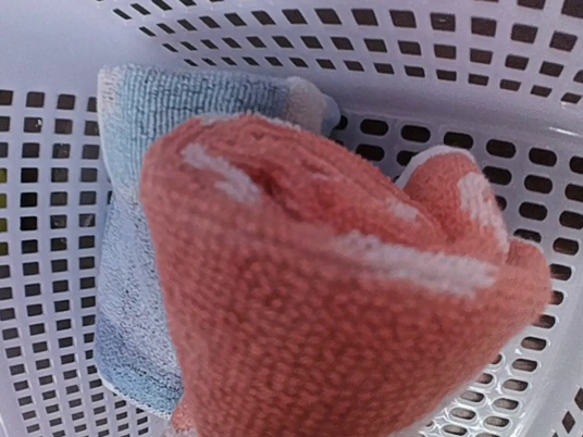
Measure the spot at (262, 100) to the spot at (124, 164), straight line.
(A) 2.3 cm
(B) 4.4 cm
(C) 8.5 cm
(B) 4.4 cm

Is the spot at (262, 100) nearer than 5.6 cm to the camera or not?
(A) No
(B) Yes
(A) No

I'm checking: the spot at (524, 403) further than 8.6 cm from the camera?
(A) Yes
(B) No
(A) Yes

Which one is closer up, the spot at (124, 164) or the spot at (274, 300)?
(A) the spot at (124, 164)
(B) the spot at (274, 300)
(B) the spot at (274, 300)

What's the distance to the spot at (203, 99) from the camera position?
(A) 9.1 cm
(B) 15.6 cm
(A) 9.1 cm

